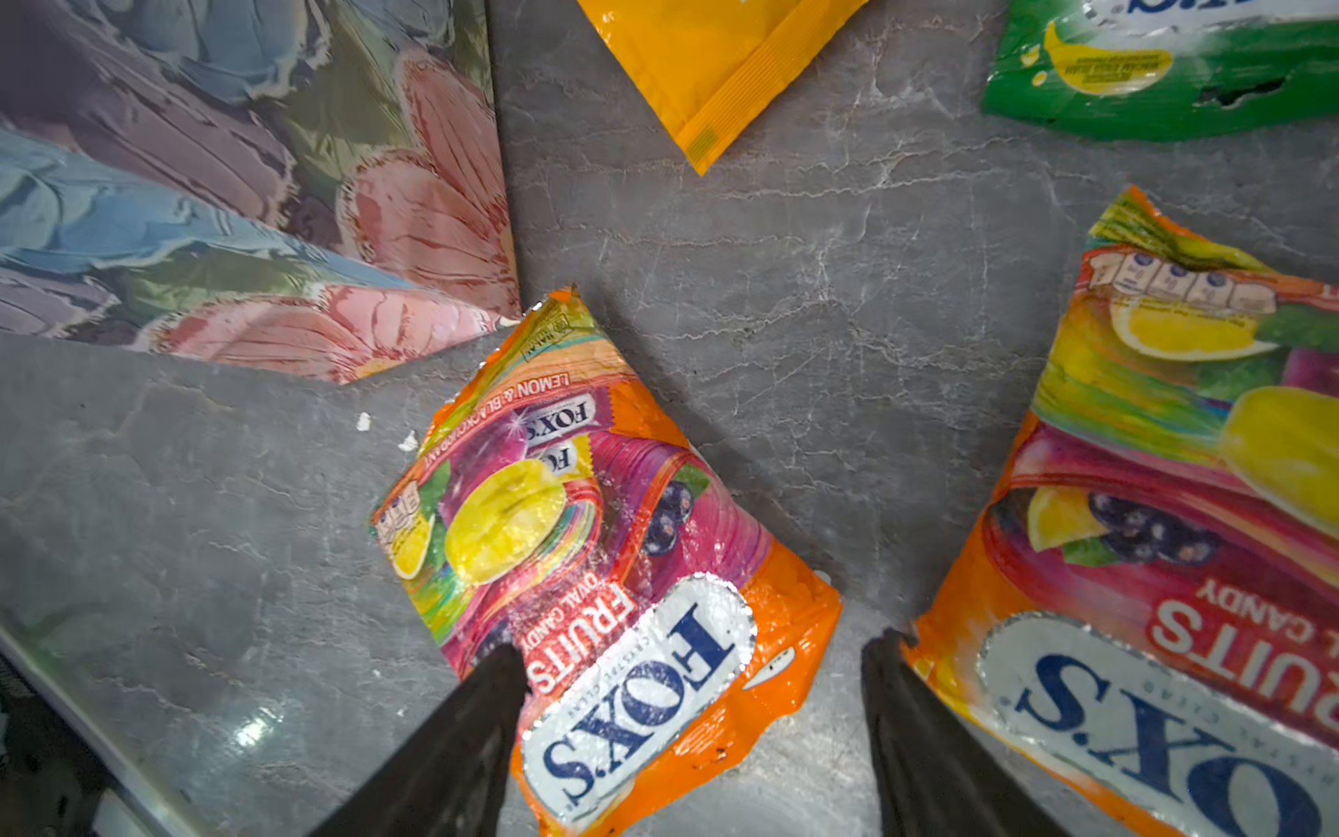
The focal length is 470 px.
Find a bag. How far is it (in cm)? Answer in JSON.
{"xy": [565, 536], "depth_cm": 15.1}
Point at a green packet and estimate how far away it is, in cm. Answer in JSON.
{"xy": [1104, 68], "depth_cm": 14.2}
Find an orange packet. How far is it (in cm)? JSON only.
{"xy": [708, 56], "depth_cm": 15.3}
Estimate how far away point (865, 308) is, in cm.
17.2
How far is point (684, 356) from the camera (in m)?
0.189
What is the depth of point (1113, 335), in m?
0.131
